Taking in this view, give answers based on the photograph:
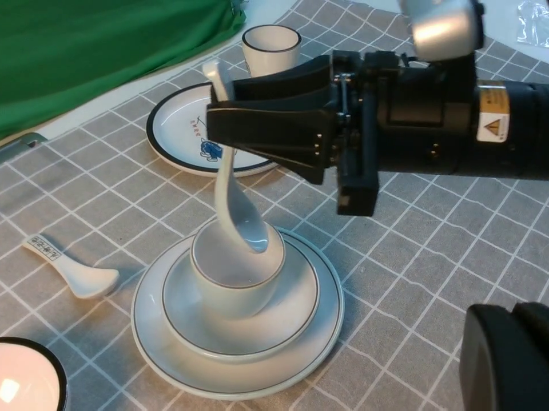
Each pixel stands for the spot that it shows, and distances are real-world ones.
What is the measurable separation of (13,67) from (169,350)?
15.63 inches

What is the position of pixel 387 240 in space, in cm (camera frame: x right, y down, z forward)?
(11.7, 3.7, 53.0)

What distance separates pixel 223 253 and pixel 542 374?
333 mm

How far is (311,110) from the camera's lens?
0.28 metres

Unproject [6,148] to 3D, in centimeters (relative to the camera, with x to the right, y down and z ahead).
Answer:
(-31.3, -6.7, 62.9)

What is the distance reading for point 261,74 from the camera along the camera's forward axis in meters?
0.69

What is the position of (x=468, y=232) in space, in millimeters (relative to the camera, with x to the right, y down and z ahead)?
(206, 28, 538)

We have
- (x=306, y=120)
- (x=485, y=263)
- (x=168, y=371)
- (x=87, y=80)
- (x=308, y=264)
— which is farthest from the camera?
(x=87, y=80)

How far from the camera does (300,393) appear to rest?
1.342 feet

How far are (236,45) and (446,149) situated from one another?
60.6cm

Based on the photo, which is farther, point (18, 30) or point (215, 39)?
point (215, 39)

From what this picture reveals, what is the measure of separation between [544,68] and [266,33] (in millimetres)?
442

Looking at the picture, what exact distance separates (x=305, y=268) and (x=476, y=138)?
0.20 m

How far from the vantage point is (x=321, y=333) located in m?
0.43

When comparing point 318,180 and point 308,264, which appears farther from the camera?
point 308,264

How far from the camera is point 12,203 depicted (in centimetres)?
56.4

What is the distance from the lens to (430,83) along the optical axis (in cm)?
27.6

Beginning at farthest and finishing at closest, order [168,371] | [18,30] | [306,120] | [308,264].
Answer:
[18,30], [308,264], [168,371], [306,120]

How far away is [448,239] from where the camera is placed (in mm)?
532

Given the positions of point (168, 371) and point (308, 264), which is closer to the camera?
point (168, 371)

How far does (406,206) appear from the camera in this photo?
567mm

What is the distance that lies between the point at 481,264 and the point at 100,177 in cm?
42.2

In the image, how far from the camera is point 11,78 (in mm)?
617
